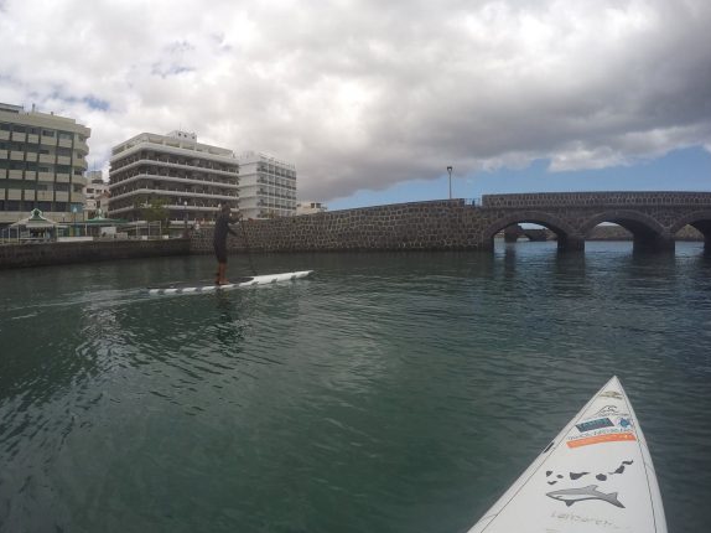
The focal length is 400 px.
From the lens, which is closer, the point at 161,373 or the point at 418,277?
the point at 161,373

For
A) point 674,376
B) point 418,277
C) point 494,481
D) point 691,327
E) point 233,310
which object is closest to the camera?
point 494,481

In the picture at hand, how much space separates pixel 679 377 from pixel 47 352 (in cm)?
1109

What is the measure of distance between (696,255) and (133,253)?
5383 centimetres

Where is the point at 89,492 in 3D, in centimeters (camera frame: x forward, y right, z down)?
(355, -235, 200)

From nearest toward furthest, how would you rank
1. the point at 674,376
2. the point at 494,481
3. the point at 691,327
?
the point at 494,481
the point at 674,376
the point at 691,327

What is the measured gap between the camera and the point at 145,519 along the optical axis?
3185 millimetres

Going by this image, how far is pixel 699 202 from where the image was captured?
35715mm

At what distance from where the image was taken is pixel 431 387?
5.75 meters

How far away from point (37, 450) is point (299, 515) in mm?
3144

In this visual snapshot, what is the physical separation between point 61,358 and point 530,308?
11.3 meters

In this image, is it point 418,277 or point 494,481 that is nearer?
point 494,481

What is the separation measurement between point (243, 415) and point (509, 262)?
27376mm

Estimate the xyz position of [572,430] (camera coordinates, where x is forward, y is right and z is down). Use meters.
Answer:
(3.79, 2.01, 1.52)

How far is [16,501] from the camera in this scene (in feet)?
11.3

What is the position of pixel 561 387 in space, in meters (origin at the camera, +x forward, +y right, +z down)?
(5.64, 2.85, 1.67)

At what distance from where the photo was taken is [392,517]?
3159 millimetres

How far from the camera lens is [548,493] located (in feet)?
9.63

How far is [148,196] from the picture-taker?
250ft

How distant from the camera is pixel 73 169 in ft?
203

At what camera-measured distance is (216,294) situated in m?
15.1

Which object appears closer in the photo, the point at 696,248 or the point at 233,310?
the point at 233,310

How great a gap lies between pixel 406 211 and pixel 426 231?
284 cm
